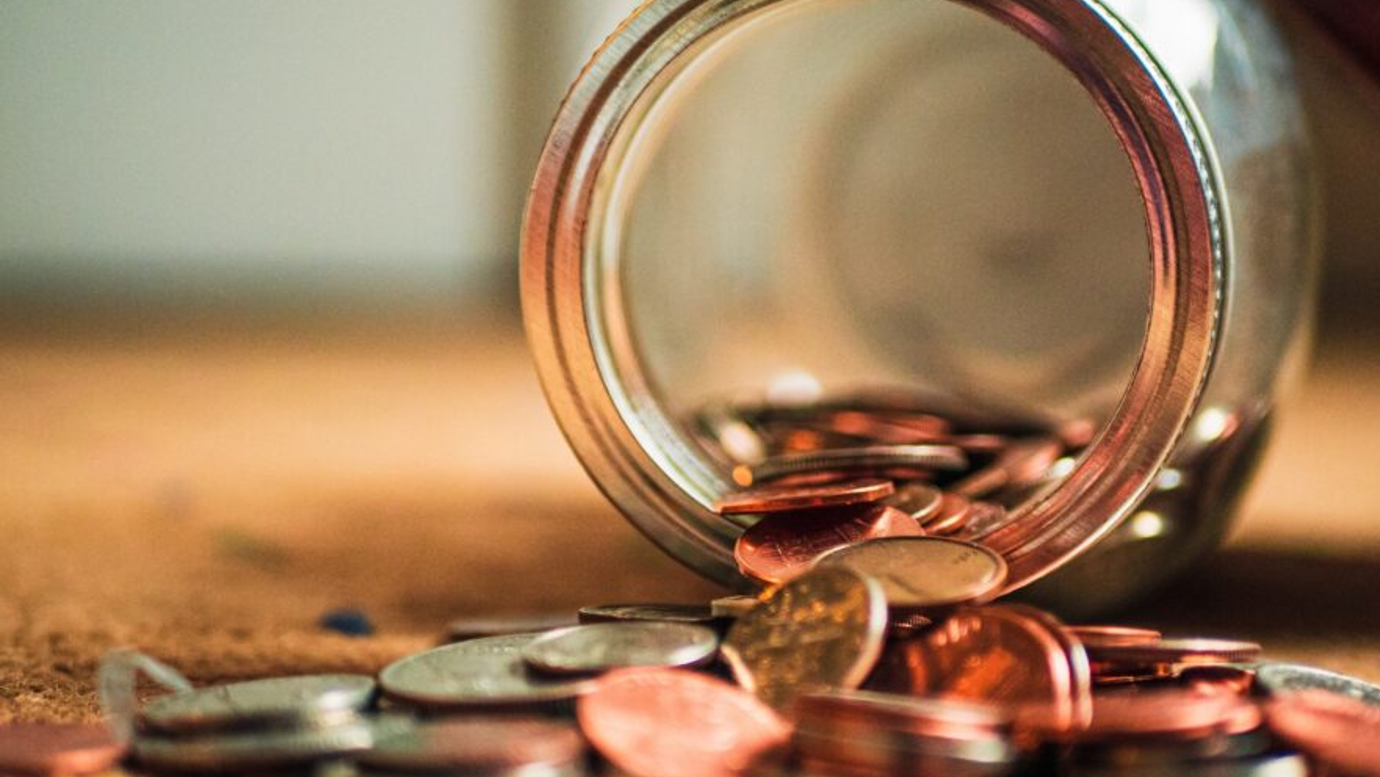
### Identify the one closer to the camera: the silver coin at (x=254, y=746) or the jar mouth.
The silver coin

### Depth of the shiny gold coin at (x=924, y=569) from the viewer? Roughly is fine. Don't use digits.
Twenty-three centimetres

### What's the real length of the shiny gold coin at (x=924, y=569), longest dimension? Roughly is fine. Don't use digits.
Two centimetres

